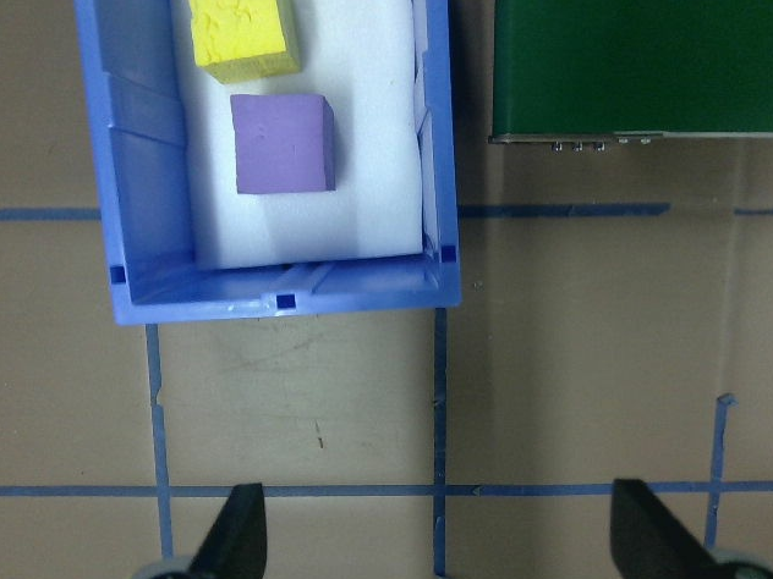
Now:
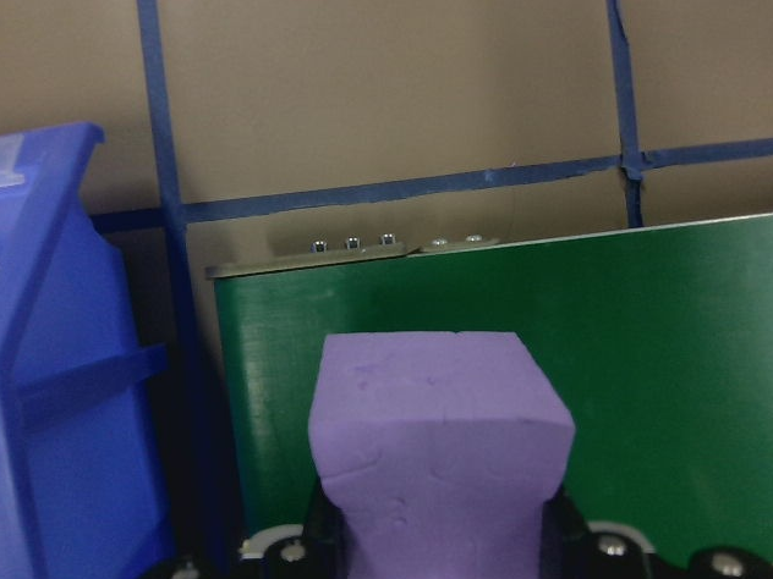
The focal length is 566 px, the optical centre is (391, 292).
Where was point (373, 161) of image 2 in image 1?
out of view
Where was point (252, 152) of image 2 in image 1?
out of view
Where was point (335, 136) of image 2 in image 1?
out of view
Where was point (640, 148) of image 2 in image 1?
out of view
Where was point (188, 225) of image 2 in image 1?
out of view
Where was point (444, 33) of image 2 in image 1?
out of view
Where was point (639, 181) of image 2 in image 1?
out of view
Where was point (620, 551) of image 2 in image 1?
on the gripper
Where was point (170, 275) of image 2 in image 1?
out of view
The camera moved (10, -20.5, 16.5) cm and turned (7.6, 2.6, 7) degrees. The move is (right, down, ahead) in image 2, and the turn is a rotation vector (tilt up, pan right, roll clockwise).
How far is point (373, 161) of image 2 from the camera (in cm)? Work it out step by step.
In image 1: out of view, so can't triangulate
Depth by eye ≈ 28.3 cm
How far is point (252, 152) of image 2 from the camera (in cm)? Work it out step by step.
In image 1: out of view, so can't triangulate
Depth by eye ≈ 28.1 cm
